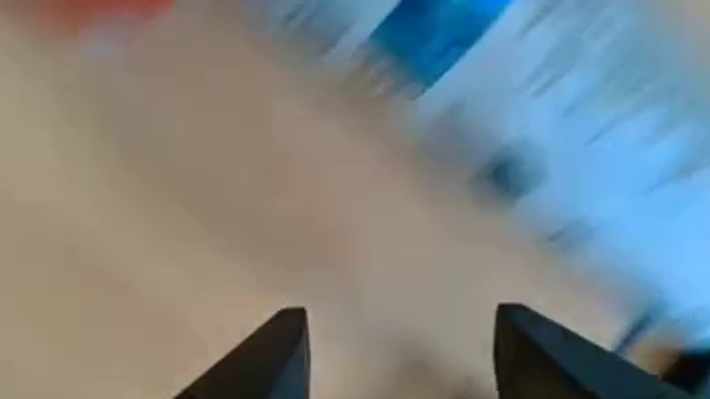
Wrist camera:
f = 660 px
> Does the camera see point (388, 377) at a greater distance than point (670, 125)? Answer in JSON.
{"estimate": true}
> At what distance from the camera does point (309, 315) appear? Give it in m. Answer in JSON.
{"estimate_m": 0.220}
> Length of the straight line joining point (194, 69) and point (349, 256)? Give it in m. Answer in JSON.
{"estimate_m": 0.078}
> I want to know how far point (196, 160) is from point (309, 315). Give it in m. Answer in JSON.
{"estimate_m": 0.063}
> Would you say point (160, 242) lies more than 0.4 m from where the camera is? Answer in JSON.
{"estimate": false}
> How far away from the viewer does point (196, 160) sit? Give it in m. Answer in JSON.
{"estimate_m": 0.208}
